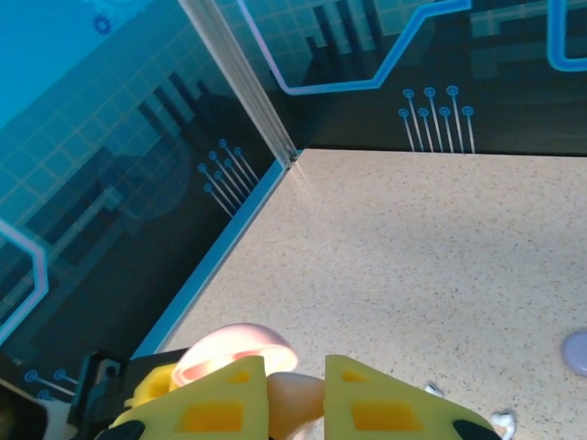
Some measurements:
Where along the depth axis is the pink earbud at column 307, row 394, counting from the camera? Round it. Spell it out.
three inches
Between the spot at column 208, row 108 and the spot at column 558, row 70, which is nearer the lens?
the spot at column 558, row 70
Find the distance between the spot at column 532, row 345 and the camera. Round it. Spell it out.
eighteen inches
